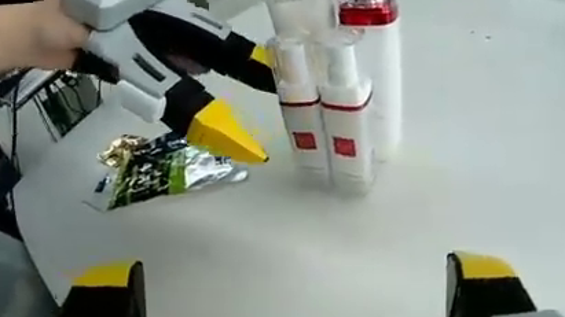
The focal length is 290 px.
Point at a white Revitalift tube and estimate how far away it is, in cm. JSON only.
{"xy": [294, 85], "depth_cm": 17.6}
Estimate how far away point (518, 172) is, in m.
0.187
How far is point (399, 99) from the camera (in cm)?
20.6
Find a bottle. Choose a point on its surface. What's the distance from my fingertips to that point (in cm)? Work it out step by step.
Where the fingertips would meet: at (319, 250), depth ≈ 12.8 cm
Bottle: at (344, 89), depth ≈ 16.3 cm
Forward = object depth - fingertip depth = 16.3 - 12.8 = 3.5 cm
Right of the fingertips ≈ 1.7 cm
Down from the fingertips ≈ -8.0 cm
Straight-line distance = sqrt(forward^2 + right^2 + down^2) = sqrt(3.5^2 + 1.7^2 + (-8.0)^2) = 8.9 cm
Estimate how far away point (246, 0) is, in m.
2.569
